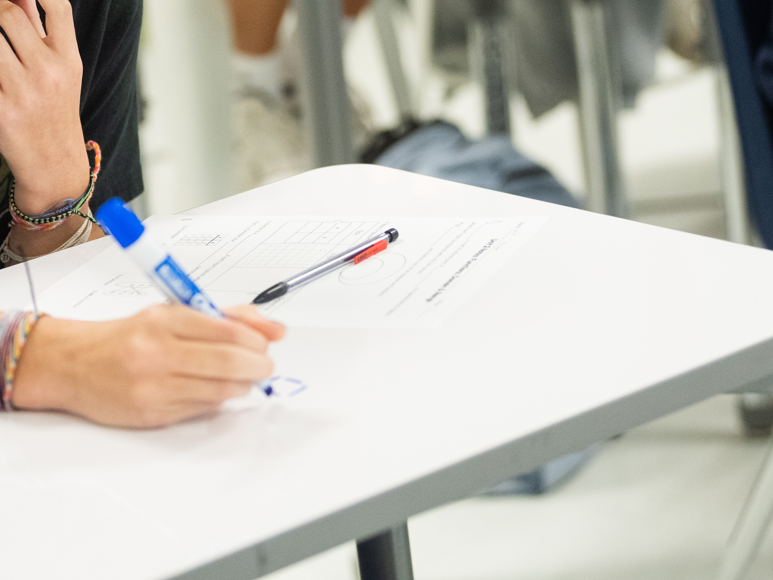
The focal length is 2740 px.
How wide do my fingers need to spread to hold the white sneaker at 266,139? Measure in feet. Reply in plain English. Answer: roughly 0.3 feet
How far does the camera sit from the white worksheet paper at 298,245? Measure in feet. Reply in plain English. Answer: The camera is 5.1 feet from the white worksheet paper at 298,245.
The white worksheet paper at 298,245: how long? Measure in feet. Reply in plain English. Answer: Best guess, 0.9 feet.
